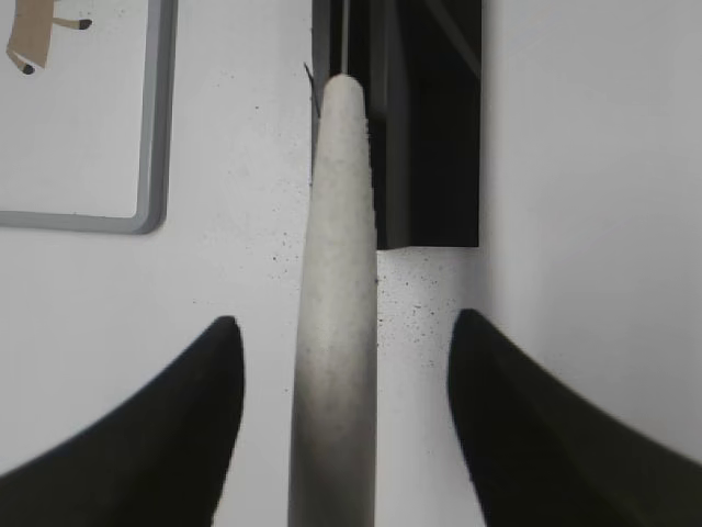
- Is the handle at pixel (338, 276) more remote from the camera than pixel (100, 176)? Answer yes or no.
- No.
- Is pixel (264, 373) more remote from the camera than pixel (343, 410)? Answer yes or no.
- Yes.
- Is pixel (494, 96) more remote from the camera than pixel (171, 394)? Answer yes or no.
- Yes.
